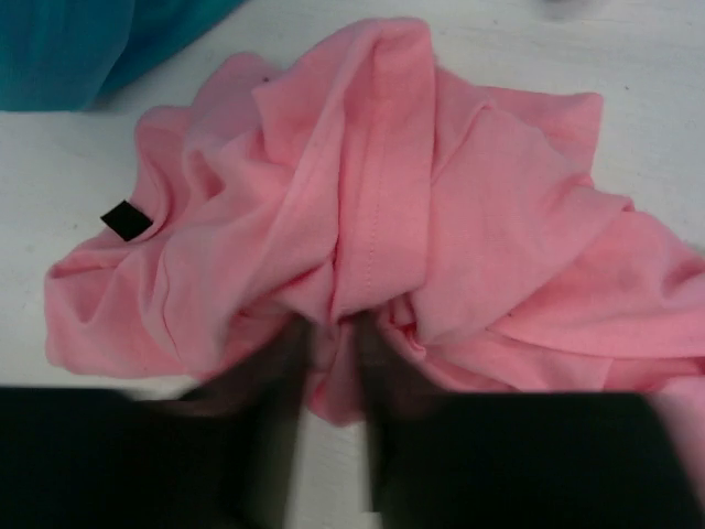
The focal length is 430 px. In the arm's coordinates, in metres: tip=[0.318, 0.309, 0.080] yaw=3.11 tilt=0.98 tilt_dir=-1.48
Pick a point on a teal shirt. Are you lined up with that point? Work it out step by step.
Teal shirt: at (69, 52)
Going straight down, the gripper lands at: (334, 319)
Error right in the picture ≈ -0.113 m
Error up in the picture ≈ 0.108 m
Picture right, in the arm's axes = (cos(yaw), sin(yaw)) = (cos(3.11), sin(3.11)) = (-1.000, 0.032)
Picture up, in the arm's axes = (-sin(yaw), cos(yaw)) = (-0.032, -1.000)
Move = error right × picture right + error up × picture up = -0.113 × (-1.000, 0.032) + 0.108 × (-0.032, -1.000) = (0.110, -0.112) m
Goal = tip + move = (0.318, 0.309) + (0.110, -0.112) = (0.428, 0.197) m
Length of the move = √(0.110² + (-0.112)²) = 0.157 m
Lined up (within 0.02 m)? 0.157 ≥ 0.02, so no
